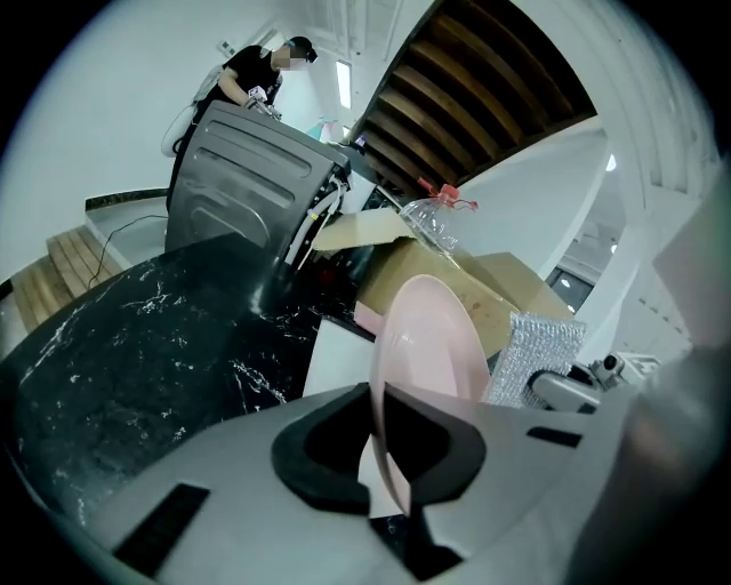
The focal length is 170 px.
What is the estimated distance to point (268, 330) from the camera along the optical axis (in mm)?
214

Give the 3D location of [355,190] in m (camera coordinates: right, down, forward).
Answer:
(-0.087, -0.715, 1.072)

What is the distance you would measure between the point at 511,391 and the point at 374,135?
7.794ft

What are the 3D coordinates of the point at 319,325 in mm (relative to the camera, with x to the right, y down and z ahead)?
(-86, 53, 293)

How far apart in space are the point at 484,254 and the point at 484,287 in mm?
874

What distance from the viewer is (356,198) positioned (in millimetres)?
1103

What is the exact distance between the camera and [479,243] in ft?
3.855

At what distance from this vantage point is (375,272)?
1.745 feet

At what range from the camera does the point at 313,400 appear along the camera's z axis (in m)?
0.080

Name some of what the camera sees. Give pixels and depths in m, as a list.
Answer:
- metal machine (246, 189): 0.391 m

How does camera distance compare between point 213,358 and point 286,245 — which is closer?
point 213,358

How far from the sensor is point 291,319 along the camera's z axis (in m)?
0.259

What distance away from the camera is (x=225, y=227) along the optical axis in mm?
432

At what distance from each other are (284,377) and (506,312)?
1.954 ft

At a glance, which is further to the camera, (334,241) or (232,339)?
(334,241)

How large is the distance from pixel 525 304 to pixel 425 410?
800 mm

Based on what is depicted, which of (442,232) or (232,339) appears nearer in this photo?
(232,339)

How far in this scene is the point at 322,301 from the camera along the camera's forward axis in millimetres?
358
